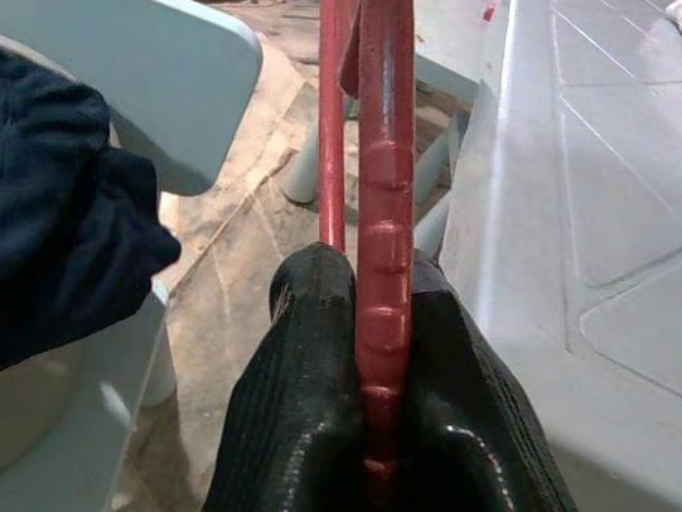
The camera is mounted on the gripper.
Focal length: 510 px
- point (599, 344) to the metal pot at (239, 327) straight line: No metal pot in view.
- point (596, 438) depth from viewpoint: 12.3 cm.
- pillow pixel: Not in the image.
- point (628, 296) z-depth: 16.9 cm.
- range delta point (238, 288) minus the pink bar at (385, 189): 89.7 cm.
